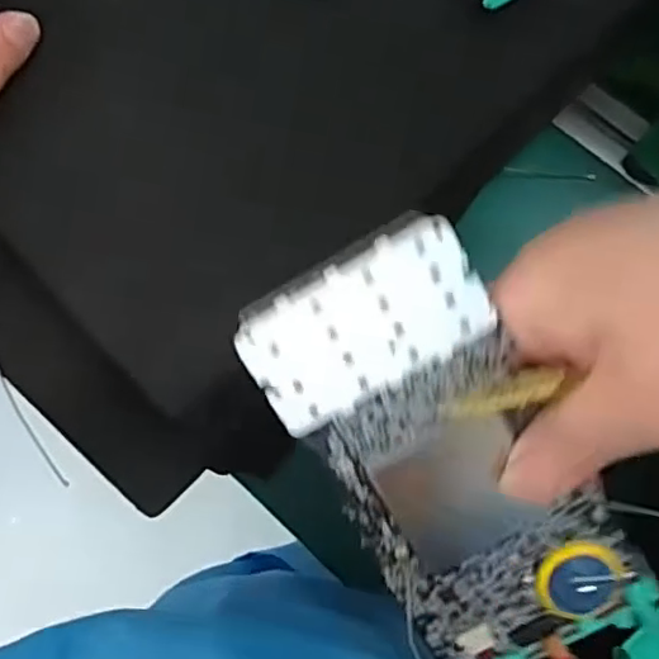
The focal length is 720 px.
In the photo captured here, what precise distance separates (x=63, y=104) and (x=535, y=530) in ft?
0.767

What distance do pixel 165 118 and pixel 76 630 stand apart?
0.668 feet

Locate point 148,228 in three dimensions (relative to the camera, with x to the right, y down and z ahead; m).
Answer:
(-0.076, -0.043, 0.305)

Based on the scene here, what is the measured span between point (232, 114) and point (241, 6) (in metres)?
0.043

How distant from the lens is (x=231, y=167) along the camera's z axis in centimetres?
31.1

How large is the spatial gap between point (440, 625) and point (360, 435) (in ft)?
0.221

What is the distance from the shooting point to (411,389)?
0.203 meters

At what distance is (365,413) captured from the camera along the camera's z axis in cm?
20.5

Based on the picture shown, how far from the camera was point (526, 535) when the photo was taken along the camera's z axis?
0.704 feet

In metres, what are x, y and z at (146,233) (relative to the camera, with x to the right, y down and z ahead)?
(-0.077, -0.041, 0.305)

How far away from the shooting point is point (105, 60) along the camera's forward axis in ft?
0.940

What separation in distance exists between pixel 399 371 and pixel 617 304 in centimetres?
6.2

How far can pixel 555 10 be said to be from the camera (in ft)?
1.037

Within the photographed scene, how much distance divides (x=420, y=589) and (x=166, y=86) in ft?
0.712

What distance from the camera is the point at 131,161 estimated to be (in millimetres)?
297

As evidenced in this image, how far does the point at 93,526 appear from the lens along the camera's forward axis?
126.0cm

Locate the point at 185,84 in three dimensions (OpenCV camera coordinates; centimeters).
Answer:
(-6.0, -10.3, 29.9)

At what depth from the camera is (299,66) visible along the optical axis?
30.6 cm
